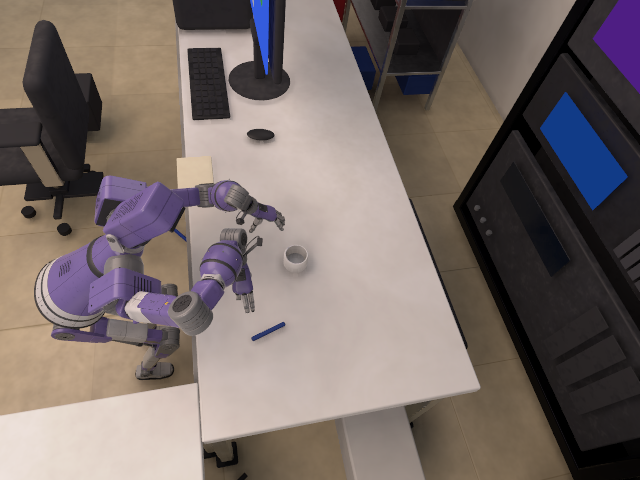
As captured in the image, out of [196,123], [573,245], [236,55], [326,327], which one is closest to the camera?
[326,327]

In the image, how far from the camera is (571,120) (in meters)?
1.888

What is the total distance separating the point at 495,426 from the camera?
7.607 ft

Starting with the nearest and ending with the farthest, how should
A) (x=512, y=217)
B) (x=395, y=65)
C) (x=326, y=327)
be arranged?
(x=326, y=327) → (x=512, y=217) → (x=395, y=65)

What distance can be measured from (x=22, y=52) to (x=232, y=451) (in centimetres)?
341.0

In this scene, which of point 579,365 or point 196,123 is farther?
point 196,123

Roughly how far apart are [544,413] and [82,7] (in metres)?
4.642

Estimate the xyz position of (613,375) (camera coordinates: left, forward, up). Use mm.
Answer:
(-1200, 1818, -554)

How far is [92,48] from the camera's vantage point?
141.20 inches

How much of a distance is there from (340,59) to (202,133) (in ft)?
3.287

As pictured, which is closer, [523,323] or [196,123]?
[196,123]

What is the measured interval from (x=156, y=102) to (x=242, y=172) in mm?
1666

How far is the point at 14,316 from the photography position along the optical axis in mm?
2350

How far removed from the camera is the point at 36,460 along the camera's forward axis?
1379mm

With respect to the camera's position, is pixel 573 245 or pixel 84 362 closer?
pixel 573 245

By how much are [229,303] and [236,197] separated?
1.490ft

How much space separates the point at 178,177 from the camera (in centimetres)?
203.1

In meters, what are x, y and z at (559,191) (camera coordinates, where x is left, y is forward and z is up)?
(-1.348, 2.503, 0.273)

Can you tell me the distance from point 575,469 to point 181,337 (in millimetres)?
2102

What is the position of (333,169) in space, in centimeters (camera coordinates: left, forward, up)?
(-6.6, 217.3, 34.4)

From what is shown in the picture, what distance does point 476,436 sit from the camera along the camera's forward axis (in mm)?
2281

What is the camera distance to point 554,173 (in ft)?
8.285

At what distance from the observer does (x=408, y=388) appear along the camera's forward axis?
1.630 meters
